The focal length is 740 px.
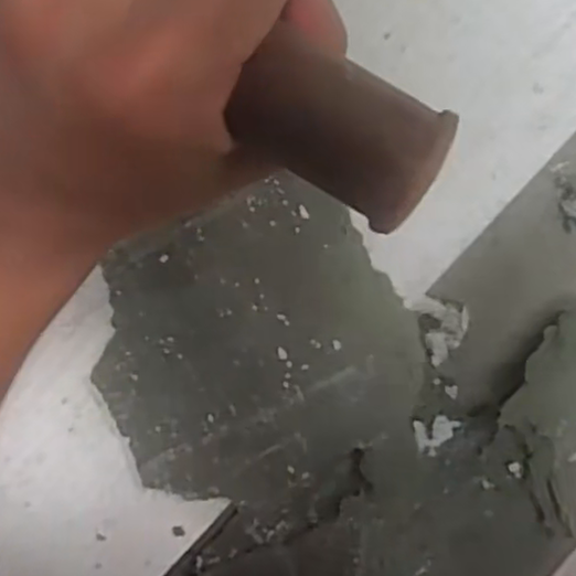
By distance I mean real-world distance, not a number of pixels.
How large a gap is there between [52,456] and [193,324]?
74 mm

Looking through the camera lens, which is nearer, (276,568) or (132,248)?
(132,248)

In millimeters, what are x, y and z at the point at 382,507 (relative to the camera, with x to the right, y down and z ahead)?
(41, 95, 359)

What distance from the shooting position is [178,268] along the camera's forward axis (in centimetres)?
26.8

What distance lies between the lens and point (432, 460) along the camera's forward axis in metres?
0.357

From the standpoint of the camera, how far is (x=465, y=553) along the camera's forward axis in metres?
0.376

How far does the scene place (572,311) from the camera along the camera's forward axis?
348 mm

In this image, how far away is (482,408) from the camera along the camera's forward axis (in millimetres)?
357

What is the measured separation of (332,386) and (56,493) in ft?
0.366

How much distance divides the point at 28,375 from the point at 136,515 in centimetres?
6.9

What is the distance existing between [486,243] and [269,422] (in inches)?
5.22

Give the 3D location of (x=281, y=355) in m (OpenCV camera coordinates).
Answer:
(-0.003, 0.023, 0.284)

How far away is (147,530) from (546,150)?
0.684 feet

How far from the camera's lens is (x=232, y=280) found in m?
0.273

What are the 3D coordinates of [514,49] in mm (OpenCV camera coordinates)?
(84, -89, 267)

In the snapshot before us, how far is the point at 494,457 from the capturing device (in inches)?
14.33

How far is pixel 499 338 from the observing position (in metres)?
0.350

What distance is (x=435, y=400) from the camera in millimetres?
354

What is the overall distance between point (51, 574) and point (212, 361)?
0.104 meters
